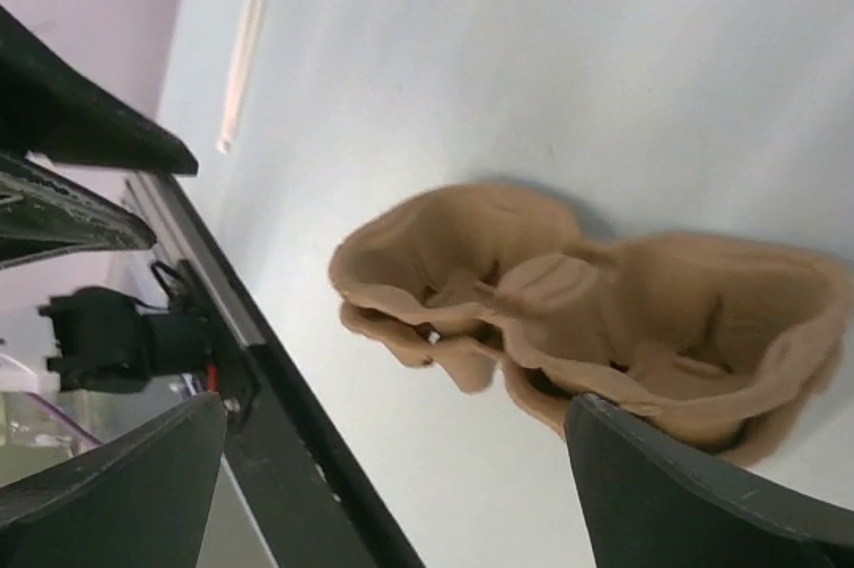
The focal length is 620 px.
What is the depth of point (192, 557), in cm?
12.8
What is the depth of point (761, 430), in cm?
21.0
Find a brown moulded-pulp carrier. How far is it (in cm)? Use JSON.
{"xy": [707, 333], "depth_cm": 24.8}
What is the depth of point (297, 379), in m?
0.516
